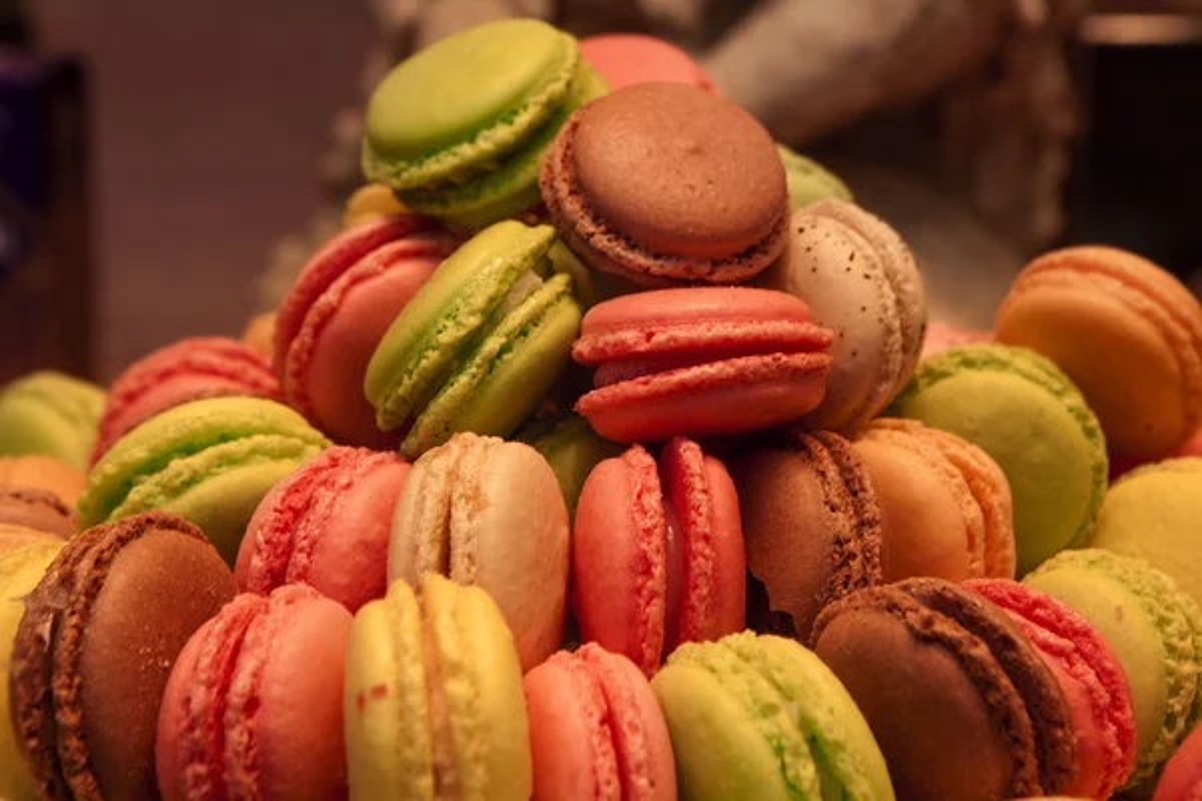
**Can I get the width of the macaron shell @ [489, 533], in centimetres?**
~3.7 cm.

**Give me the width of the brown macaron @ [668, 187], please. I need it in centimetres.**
~4.6 cm.

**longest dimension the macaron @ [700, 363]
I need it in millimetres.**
~43 mm.

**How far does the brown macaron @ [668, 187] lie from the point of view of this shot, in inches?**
~13.8 in.

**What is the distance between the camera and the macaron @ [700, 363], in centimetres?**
~33.4 cm.

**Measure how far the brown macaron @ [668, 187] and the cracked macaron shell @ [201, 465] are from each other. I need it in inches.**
~3.9 in.

